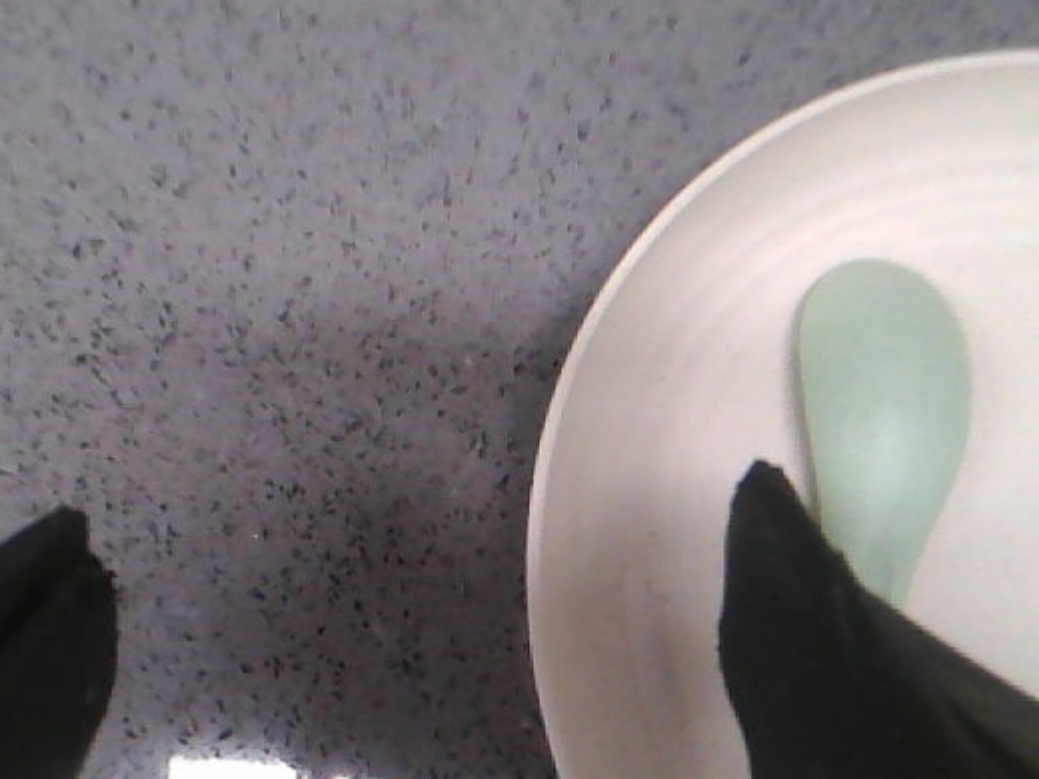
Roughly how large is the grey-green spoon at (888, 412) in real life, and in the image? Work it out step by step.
Actual size ≈ 7.1 cm
Endpoints: (872, 261), (908, 588)
Size in pixels = √((908 − 872)² + (588 − 261)²) = 329 px
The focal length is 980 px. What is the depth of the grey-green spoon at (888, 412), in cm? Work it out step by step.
Distance from the camera = focal length × actual size / size in pixels = 980 × 7.1 / 329 = 21.1 cm
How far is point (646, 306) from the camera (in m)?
0.206
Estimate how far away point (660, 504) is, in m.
0.214
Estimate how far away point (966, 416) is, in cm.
20.6
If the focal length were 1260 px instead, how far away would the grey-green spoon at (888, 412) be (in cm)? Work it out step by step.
Distance from the camera = focal length × actual size / size in pixels = 1260 × 7.1 / 329 = 27.2 cm
